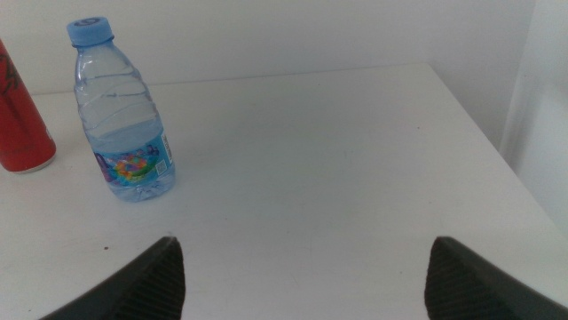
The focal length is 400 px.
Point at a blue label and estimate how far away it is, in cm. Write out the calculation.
Position in the image: (130, 168)
Edges: (102, 172), (169, 152)
Size in pixels = √((169 - 102)² + (172 - 152)²) = 70 px
Actual size ≈ 6.1 cm
Depth = focal length × actual size / size in pixels = 400 × 6.1 / 70 = 34.9 cm
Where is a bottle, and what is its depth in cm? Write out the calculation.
Position in the image: (122, 128)
Edges: (80, 19), (151, 197)
Size in pixels = √((151 - 80)² + (197 - 19)²) = 192 px
Actual size ≈ 16.2 cm
Depth = focal length × actual size / size in pixels = 400 × 16.2 / 192 = 33.8 cm
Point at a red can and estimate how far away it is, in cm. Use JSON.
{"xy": [27, 141], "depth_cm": 42.9}
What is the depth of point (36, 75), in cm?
61.5
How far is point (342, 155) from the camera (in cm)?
42.7
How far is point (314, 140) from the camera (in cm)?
45.7
